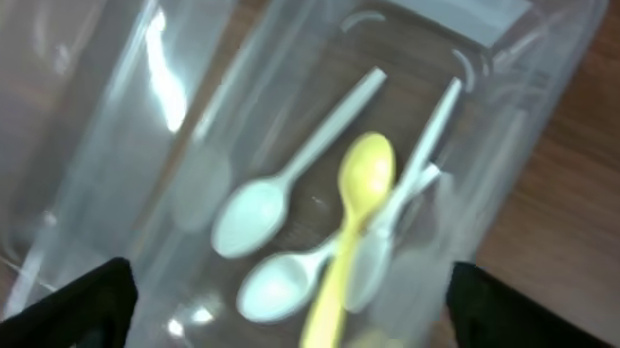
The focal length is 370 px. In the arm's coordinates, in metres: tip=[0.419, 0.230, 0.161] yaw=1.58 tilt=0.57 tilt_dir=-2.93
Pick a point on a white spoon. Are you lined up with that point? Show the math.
White spoon: at (260, 206)
Spot straight below the gripper: (322, 221)
Offset right in the image ≈ -0.042 m
Offset up in the image ≈ 0.010 m
Image right, in the arm's axes = (cos(yaw), sin(yaw)) = (cos(1.58), sin(1.58)) = (-0.009, 1.000)
Image up, in the arm's axes = (-sin(yaw), cos(yaw)) = (-1.000, -0.009)
Move = offset right × image right + offset up × image up = -0.042 × (-0.009, 1.000) + 0.010 × (-1.000, -0.009) = (-0.010, -0.042) m
New position = tip + move = (0.419, 0.230) + (-0.010, -0.042) = (0.409, 0.188) m
Length of the move = √((-0.010)² + (-0.042)²) = 0.043 m
Lined up (within 0.02 m)? 0.043 ≥ 0.02, so no
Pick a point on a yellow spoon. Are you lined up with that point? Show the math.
Yellow spoon: at (360, 195)
Spot straight below the gripper: (322, 221)
Offset right in the image ≈ 0.026 m
Offset up in the image ≈ 0.019 m
Image right, in the arm's axes = (cos(yaw), sin(yaw)) = (cos(1.58), sin(1.58)) = (-0.009, 1.000)
Image up, in the arm's axes = (-sin(yaw), cos(yaw)) = (-1.000, -0.009)
Move = offset right × image right + offset up × image up = 0.026 × (-0.009, 1.000) + 0.019 × (-1.000, -0.009) = (-0.019, 0.026) m
New position = tip + move = (0.419, 0.230) + (-0.019, 0.026) = (0.400, 0.256) m
Length of the move = √((-0.019)² + 0.026²) = 0.032 m
Lined up (within 0.02 m)? 0.032 ≥ 0.02, so no
